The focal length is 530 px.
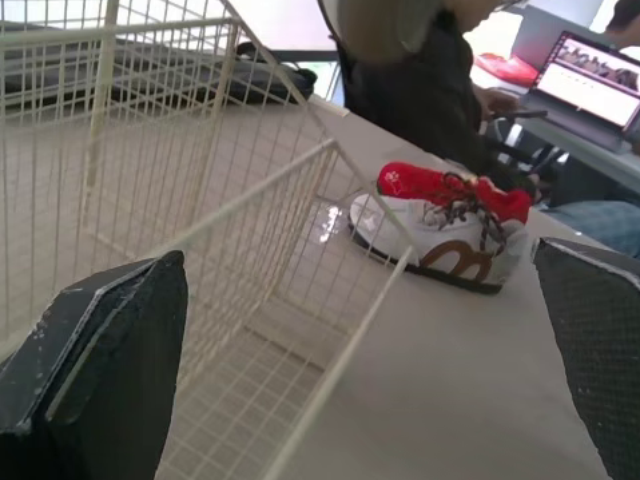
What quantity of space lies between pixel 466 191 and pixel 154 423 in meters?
0.463

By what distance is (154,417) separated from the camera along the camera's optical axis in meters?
0.079

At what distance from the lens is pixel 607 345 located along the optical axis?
0.261 ft

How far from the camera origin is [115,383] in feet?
0.212

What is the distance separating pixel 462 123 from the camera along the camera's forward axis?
923mm

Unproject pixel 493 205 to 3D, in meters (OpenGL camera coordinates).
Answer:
(0.165, 0.034, -0.509)

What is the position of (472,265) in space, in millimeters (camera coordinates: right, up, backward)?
(136, -22, -478)

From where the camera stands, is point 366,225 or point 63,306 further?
point 366,225

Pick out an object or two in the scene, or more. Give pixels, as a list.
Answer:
- person (464, 59)

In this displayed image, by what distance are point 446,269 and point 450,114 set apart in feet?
1.680

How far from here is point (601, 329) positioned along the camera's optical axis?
8.1cm

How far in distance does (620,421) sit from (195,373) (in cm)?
25.6

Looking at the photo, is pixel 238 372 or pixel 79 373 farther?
pixel 238 372

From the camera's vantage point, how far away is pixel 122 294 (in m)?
0.074

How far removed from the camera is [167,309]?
0.286 feet

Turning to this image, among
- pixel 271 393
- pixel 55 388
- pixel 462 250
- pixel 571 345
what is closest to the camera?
pixel 55 388

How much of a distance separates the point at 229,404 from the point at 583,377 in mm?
234

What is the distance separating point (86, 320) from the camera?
0.067 metres
